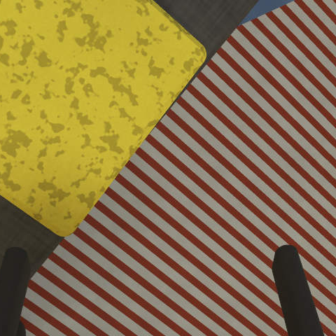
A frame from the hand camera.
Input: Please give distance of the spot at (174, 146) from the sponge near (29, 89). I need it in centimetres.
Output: I'd say 99.6 centimetres.
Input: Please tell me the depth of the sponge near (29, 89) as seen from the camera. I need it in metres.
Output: About 0.135 metres.
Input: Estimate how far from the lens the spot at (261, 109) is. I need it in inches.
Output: 46.5 inches, roughly.
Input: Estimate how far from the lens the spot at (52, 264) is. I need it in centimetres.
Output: Around 107.6 centimetres.
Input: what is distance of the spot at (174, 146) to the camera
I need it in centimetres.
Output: Looks like 113.0 centimetres.
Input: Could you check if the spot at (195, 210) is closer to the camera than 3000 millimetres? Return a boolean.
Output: true
